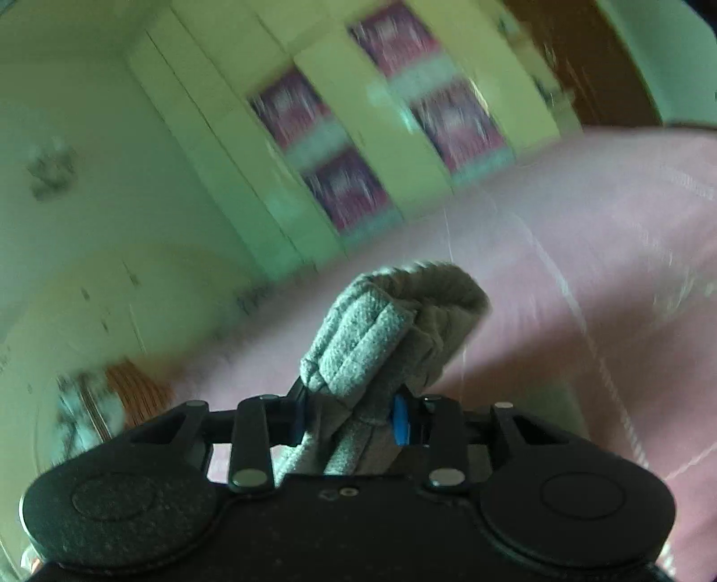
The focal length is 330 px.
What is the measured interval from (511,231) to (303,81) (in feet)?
5.538

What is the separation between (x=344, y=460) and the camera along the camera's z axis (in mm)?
130

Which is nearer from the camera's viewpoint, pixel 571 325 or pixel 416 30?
pixel 571 325

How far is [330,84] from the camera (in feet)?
5.269

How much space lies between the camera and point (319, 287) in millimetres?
1113

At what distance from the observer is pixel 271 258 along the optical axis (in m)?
2.222

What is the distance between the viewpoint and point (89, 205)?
120.7 centimetres

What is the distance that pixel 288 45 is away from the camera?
1504mm

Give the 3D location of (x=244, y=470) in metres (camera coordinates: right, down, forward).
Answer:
(-0.022, 0.033, 0.060)

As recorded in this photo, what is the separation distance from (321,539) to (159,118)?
2610mm

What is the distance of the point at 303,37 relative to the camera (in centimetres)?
147.0

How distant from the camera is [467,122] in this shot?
159.2 cm

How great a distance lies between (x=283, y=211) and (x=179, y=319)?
966 mm

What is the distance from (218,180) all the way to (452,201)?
5.366 ft

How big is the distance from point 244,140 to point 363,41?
3.119 feet

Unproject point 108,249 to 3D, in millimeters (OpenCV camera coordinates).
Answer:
(-1140, -274, 1244)

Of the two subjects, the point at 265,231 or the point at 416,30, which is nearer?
the point at 416,30

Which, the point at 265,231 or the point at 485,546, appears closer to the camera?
the point at 485,546

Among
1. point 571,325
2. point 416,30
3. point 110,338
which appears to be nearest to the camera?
point 571,325

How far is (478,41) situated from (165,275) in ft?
6.911

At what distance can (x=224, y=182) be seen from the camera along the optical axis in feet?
6.566

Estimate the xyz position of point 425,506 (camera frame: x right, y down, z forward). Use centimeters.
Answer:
(1.3, 3.6, 5.2)

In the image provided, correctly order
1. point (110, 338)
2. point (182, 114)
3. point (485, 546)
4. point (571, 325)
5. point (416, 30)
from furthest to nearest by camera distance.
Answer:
point (182, 114) > point (416, 30) > point (110, 338) > point (571, 325) > point (485, 546)
